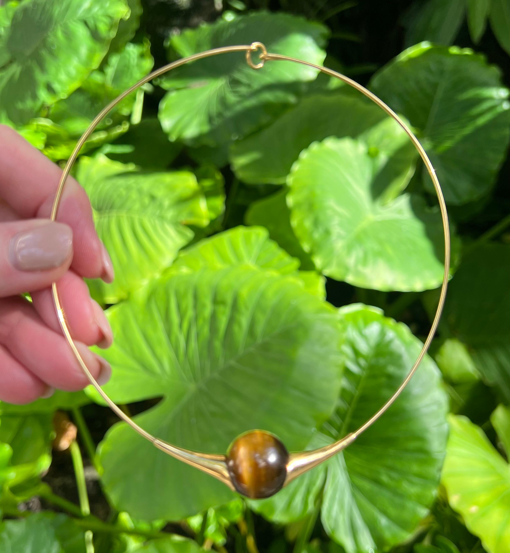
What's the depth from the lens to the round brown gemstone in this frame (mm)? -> Approximately 226 mm.
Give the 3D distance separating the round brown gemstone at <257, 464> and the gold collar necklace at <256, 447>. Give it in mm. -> roughly 5 mm
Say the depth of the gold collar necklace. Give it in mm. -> It's about 229 mm away.
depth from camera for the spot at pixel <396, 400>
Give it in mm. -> 322 mm.
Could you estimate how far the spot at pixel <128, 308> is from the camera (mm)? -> Looks like 339 mm.
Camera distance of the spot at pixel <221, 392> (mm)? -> 317 mm from the camera.
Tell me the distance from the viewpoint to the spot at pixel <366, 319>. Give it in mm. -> 332 mm.
